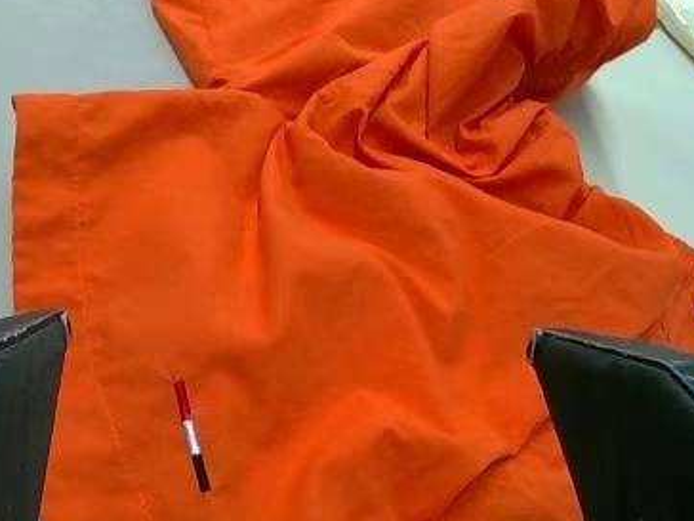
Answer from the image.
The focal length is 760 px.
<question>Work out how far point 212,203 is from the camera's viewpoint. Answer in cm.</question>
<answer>It's about 28.8 centimetres away.</answer>
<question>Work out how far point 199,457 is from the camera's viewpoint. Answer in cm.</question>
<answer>It's about 22.8 centimetres away.</answer>
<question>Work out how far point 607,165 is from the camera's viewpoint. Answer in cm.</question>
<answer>It's about 41.7 centimetres away.</answer>
